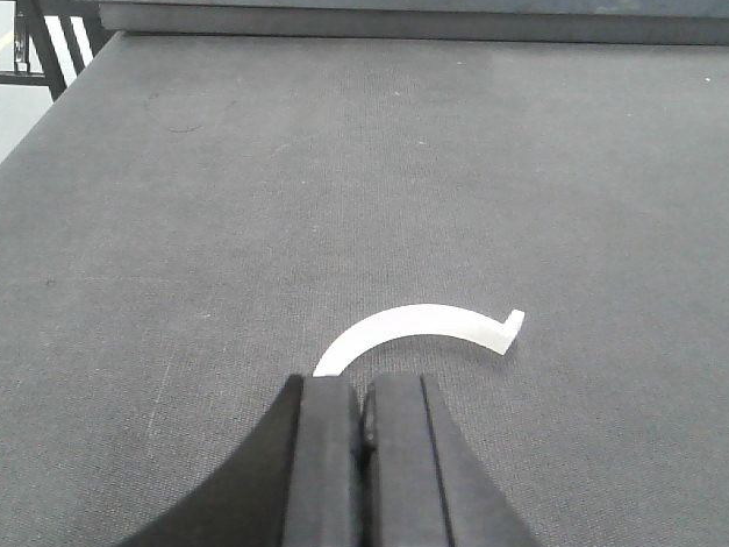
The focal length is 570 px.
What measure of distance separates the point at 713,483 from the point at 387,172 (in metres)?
0.36

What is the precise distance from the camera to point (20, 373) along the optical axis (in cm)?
38.1

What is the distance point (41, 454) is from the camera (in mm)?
339

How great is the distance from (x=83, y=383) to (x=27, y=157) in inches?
12.61

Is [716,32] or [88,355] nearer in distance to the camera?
[88,355]

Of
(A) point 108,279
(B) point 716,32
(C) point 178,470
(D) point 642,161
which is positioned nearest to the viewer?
(C) point 178,470

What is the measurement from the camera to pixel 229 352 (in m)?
0.40

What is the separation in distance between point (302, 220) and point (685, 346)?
30.8 cm

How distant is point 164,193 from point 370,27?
431mm

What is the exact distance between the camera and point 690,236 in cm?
50.2

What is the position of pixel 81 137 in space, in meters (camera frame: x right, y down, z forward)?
(-0.301, -0.145, 0.608)

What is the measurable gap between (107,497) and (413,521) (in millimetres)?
303

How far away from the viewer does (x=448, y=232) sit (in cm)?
49.8

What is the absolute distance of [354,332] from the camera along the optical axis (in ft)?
1.27

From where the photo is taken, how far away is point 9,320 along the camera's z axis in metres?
0.41

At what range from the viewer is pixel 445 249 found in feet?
1.58

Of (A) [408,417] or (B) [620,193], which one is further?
(B) [620,193]

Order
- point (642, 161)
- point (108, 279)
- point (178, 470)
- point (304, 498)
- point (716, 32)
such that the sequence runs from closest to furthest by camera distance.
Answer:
point (304, 498) < point (178, 470) < point (108, 279) < point (642, 161) < point (716, 32)

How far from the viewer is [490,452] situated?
0.35 m

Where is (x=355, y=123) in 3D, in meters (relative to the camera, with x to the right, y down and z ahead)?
(-0.010, -0.166, 0.635)

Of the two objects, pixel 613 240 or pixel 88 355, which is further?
pixel 613 240

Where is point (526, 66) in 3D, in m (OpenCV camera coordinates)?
(0.212, -0.271, 0.756)

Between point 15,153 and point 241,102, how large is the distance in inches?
9.51
